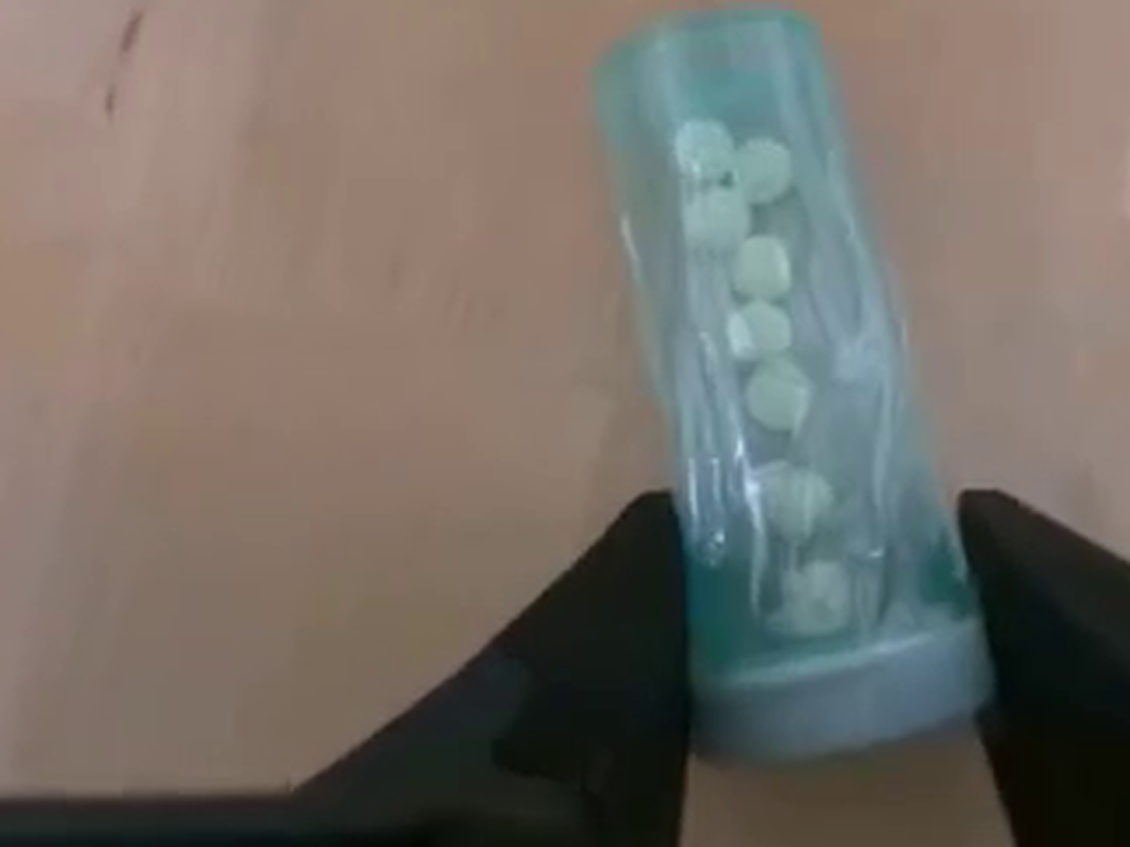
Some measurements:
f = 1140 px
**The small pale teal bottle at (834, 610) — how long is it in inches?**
2.6

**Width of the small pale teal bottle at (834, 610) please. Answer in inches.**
0.8

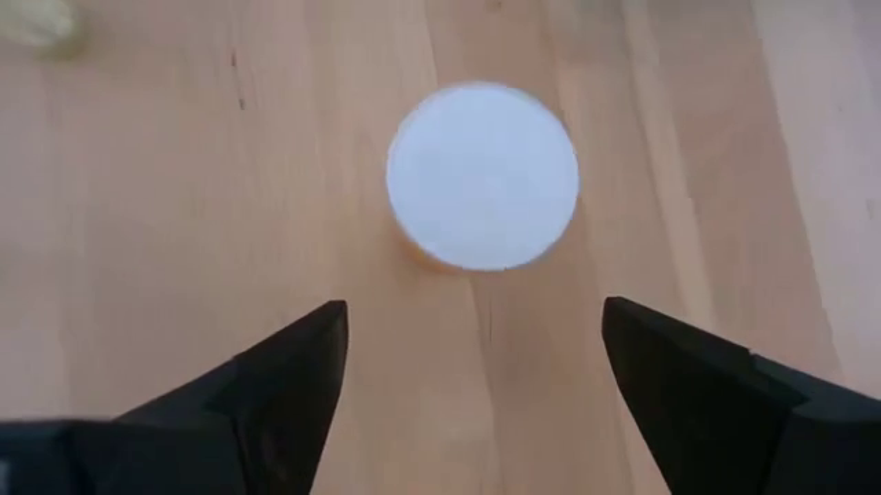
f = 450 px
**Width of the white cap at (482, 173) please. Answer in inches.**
1.7

